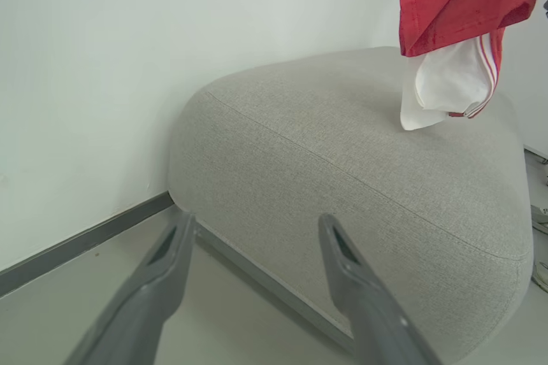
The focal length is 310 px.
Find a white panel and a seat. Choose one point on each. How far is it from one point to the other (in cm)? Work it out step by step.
White panel: at (449, 80), depth ~ 37.4 cm
Seat: at (353, 161), depth ~ 40.4 cm
Difference across the image ~ 14.8 cm
Depth difference = 40.4 - 37.4 = 3.0 cm
Straight-line distance = sqrt(difference across the image**2 + depth difference**2) = sqrt(14.8**2 + 3.0**2) = 15.1 cm
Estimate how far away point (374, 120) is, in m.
0.468
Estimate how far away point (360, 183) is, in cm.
39.2
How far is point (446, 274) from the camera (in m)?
0.361
